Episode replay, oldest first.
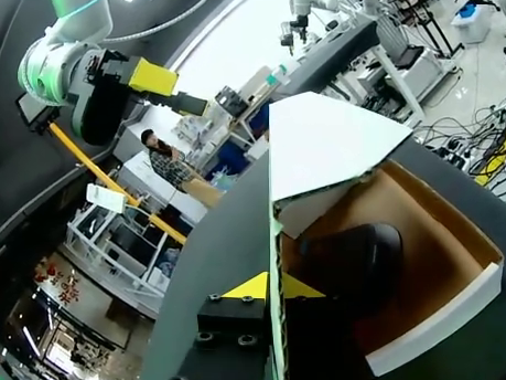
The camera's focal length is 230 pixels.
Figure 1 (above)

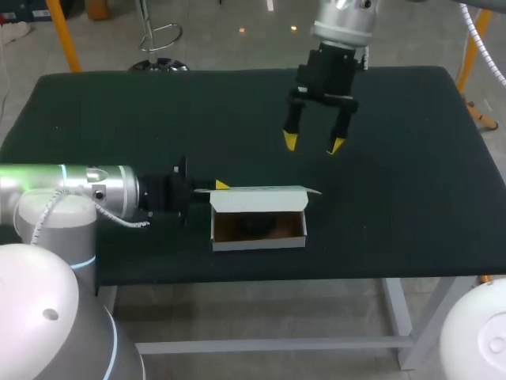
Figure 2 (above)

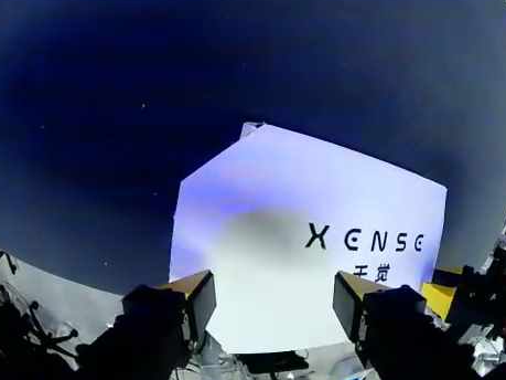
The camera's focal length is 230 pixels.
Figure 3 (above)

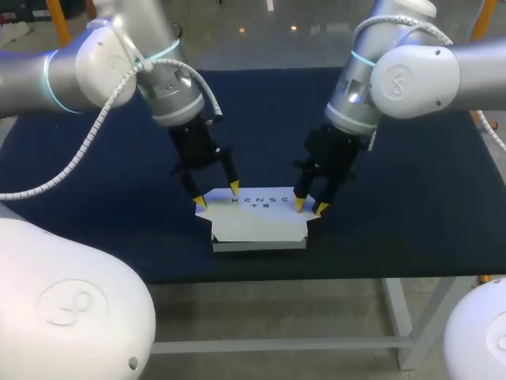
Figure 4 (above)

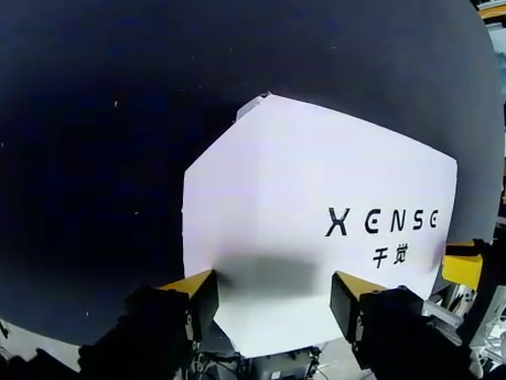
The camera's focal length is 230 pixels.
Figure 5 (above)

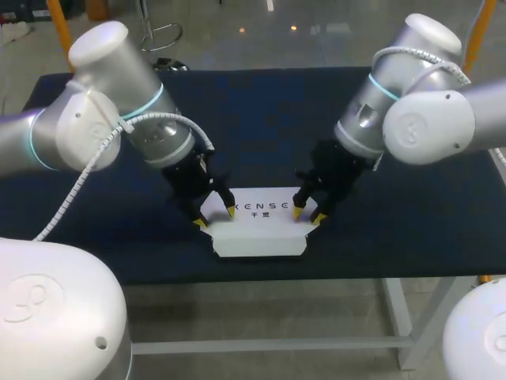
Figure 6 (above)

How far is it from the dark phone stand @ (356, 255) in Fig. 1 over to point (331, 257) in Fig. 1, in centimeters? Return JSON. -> {"value_cm": 2.8}
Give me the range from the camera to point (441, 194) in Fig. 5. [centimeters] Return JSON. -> {"value_cm": 14.1}
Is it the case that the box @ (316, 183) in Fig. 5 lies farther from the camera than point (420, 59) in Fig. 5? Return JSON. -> {"value": false}
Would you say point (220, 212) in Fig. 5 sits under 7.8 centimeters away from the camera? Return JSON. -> {"value": false}
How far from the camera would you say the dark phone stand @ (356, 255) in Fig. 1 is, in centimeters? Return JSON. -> {"value_cm": 15.8}
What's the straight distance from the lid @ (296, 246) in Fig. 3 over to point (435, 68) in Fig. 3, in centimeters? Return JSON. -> {"value_cm": 23.6}
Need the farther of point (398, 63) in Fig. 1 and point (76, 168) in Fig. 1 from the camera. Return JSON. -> {"value": "point (76, 168) in Fig. 1"}
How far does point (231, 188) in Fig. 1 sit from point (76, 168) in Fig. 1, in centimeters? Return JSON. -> {"value_cm": 429.5}
